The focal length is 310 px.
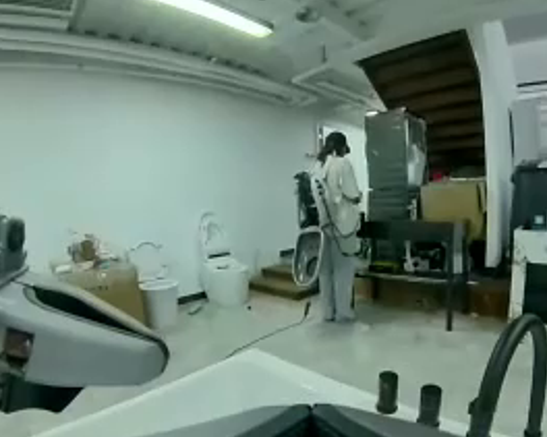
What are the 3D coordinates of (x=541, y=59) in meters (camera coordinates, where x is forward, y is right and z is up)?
(4.579, 5.168, 3.359)

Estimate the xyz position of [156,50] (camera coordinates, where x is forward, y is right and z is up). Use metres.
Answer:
(2.780, -1.126, 1.584)

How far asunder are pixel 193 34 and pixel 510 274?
3756 mm

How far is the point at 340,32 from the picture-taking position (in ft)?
8.787

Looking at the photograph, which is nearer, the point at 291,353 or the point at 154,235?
the point at 291,353

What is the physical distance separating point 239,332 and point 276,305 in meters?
0.688

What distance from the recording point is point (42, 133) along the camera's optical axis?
98.88 inches

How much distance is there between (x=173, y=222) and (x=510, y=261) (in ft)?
10.956

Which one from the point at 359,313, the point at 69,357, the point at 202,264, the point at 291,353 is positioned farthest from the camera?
the point at 202,264

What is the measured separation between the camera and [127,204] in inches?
117.74

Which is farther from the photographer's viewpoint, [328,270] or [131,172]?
[131,172]

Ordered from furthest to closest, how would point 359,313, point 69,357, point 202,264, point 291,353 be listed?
point 202,264, point 359,313, point 291,353, point 69,357

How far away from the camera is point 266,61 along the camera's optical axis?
3.662m

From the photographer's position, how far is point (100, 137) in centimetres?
284.9

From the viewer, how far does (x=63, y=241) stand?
2591 mm

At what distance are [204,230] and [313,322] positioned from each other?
159.6 centimetres

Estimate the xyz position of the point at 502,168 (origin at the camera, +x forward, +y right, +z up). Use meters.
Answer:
(2.429, 2.085, 0.504)

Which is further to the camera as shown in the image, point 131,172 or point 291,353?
point 131,172

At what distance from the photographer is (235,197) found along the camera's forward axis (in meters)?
3.806

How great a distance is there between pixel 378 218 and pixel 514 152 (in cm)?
180.2

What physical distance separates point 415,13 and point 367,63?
0.908 meters

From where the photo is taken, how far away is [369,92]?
4.380 m

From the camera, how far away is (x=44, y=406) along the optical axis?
15.9 centimetres
